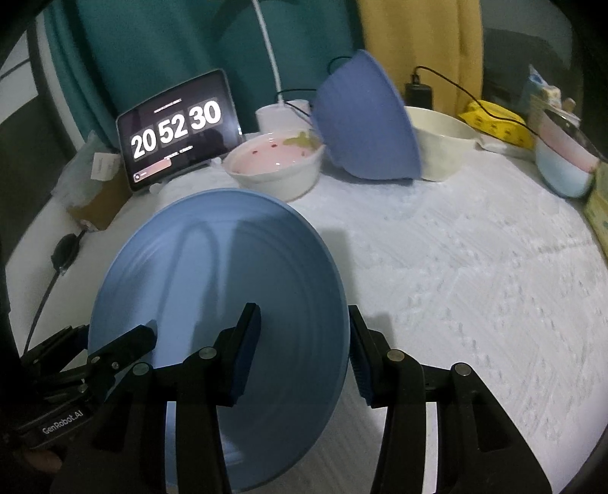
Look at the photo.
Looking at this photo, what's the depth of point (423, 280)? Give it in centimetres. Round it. Depth: 17 centimetres.
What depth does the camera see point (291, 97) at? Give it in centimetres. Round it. 35 centimetres or so.
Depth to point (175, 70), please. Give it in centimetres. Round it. Approximately 33 centimetres.
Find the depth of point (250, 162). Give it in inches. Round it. I'd estimate 11 inches.
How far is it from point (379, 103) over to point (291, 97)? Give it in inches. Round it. 10 inches or so.
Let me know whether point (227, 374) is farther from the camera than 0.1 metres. No.
